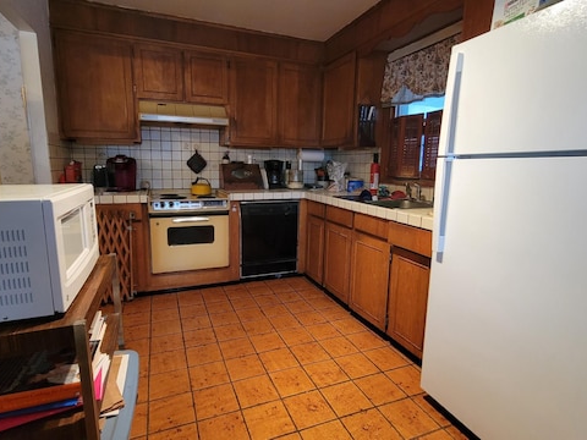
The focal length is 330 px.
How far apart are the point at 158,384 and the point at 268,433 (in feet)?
2.17

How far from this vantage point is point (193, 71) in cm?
291

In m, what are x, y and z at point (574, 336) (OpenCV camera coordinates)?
(0.85, 0.35, 1.06)

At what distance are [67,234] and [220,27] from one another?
2.78 m

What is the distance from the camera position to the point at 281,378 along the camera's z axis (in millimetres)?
1794

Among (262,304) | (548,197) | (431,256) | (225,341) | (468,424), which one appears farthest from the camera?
(262,304)

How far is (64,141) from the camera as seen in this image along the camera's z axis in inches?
105

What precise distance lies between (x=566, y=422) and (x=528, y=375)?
15 cm

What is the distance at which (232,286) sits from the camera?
307cm

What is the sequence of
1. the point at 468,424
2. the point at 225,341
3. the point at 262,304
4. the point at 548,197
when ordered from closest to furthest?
the point at 548,197, the point at 468,424, the point at 225,341, the point at 262,304

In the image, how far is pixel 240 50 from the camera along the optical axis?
304 centimetres

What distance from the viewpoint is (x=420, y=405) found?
1653 millimetres

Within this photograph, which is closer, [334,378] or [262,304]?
[334,378]

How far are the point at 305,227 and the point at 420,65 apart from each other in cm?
167

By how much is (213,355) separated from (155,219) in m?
1.28

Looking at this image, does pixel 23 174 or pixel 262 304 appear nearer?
pixel 23 174

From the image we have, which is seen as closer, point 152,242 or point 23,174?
point 23,174

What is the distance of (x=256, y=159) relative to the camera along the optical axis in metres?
3.54

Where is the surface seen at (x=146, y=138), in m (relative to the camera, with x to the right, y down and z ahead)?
(-1.41, -0.78, 3.08)

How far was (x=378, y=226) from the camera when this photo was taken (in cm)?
221

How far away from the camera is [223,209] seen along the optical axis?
2.93 m

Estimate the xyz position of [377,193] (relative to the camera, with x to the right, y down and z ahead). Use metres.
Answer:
(0.70, -0.22, 2.86)

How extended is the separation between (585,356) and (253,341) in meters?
1.63
